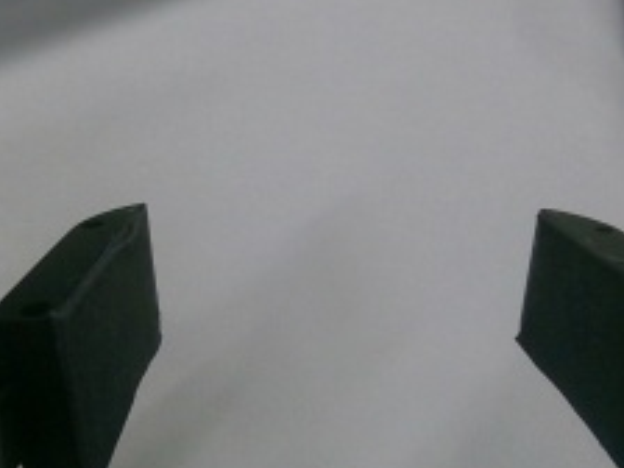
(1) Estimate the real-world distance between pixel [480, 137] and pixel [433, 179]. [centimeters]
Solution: Just about 2.9 centimeters.
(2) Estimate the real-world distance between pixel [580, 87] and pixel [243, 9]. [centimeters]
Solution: Just about 13.4 centimeters.
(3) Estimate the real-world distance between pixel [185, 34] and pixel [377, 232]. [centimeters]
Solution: Just about 9.2 centimeters.
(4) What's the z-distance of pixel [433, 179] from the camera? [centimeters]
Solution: That's 19.7 centimeters.
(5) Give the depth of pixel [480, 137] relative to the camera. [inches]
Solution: 8.4 inches, roughly.
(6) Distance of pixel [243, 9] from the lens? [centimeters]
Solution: That's 21.6 centimeters.
